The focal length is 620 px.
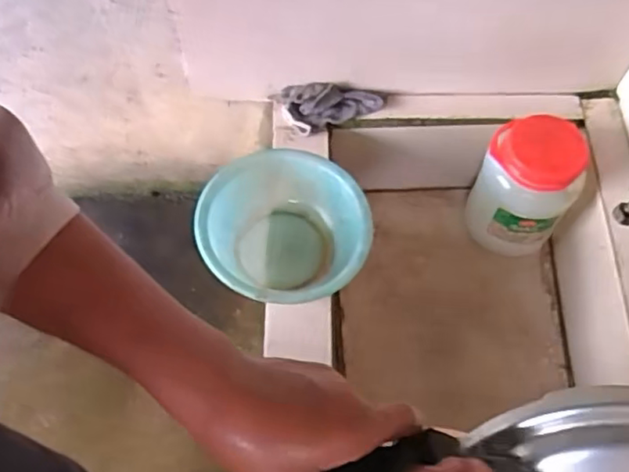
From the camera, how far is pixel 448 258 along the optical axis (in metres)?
1.257

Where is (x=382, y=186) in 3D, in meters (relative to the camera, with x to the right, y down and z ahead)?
(0.147, -0.108, 1.343)

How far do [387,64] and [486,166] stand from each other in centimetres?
26.3

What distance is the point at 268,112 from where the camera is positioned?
1.226 meters

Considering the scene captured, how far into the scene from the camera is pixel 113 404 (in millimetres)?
1269

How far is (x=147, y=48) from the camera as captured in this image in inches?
42.76

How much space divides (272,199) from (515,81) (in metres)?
0.522

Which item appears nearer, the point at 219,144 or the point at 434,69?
the point at 434,69

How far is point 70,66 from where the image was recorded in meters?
1.126

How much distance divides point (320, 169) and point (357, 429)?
0.661 m

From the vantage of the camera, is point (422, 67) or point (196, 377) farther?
point (422, 67)

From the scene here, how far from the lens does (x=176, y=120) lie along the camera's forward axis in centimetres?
124.8

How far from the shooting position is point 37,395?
4.124 feet

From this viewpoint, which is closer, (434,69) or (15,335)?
(434,69)

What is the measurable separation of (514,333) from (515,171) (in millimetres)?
328

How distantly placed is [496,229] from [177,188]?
0.738 metres

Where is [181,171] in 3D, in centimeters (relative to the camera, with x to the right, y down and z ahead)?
(-30.1, -14.6, 140.4)

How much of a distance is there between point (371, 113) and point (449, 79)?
167 mm

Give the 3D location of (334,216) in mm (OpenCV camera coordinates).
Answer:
(32, -32, 1002)

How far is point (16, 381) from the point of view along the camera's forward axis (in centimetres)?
126.1

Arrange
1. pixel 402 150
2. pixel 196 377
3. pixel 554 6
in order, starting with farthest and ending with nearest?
pixel 402 150
pixel 554 6
pixel 196 377

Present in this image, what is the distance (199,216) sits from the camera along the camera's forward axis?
925 millimetres

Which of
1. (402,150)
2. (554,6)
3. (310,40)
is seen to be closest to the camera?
(554,6)
